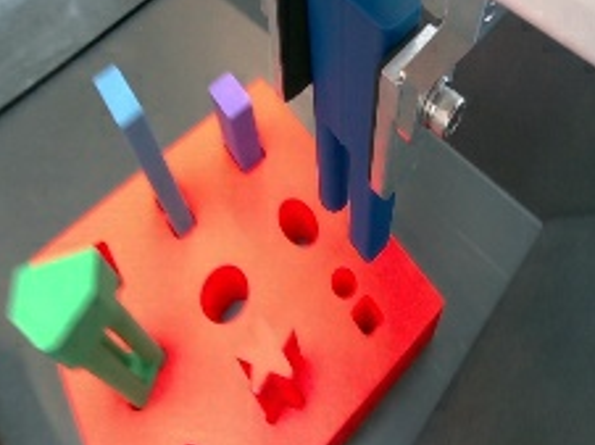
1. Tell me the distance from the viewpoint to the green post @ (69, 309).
about 19.2 centimeters
